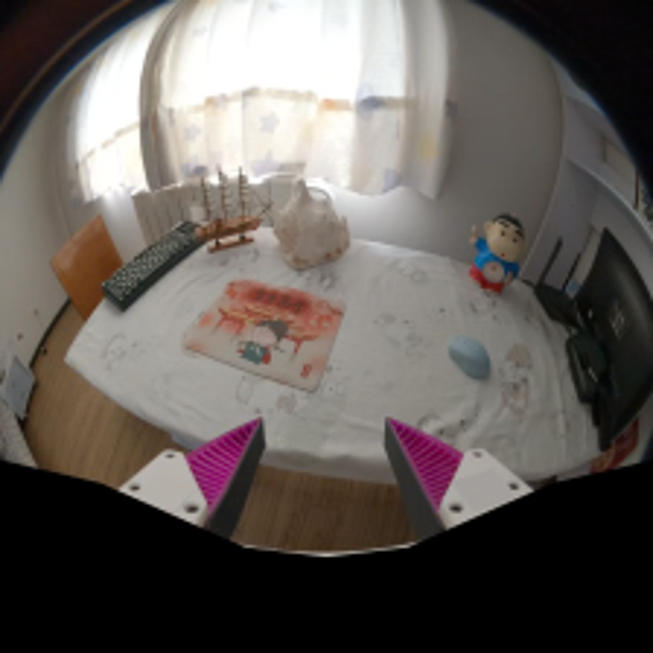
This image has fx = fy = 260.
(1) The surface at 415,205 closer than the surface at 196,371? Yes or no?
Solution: no
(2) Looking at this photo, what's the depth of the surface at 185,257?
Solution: 59.2 cm
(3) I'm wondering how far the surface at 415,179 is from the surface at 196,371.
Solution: 81.7 cm
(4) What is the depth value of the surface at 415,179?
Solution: 69.9 cm
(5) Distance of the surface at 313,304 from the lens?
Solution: 51.5 cm
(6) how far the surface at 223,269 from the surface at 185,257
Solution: 13.9 cm
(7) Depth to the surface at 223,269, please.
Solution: 57.0 cm
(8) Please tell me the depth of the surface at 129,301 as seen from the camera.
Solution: 46.1 cm
